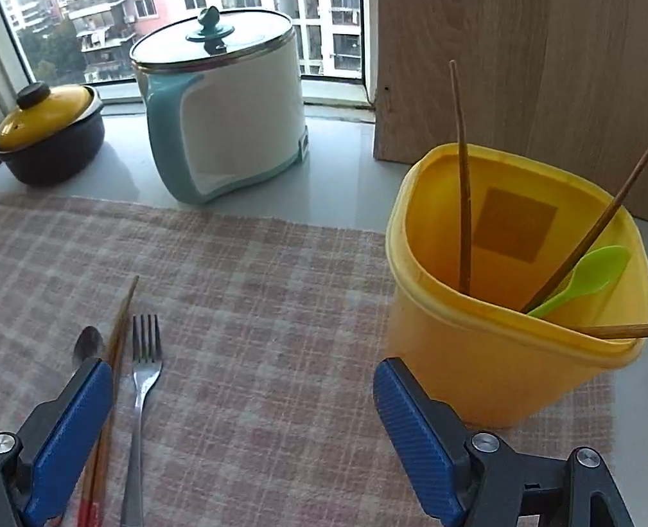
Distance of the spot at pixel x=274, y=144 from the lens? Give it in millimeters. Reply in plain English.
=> The distance between the lens and the spot at pixel x=274, y=144 is 376 millimeters.
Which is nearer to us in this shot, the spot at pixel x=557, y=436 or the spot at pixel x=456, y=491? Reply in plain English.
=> Comparing the spot at pixel x=557, y=436 with the spot at pixel x=456, y=491, the nearer to the camera is the spot at pixel x=456, y=491.
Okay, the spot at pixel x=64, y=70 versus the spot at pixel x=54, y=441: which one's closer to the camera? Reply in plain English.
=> In the depth comparison of the spot at pixel x=64, y=70 and the spot at pixel x=54, y=441, the closer one is the spot at pixel x=54, y=441.
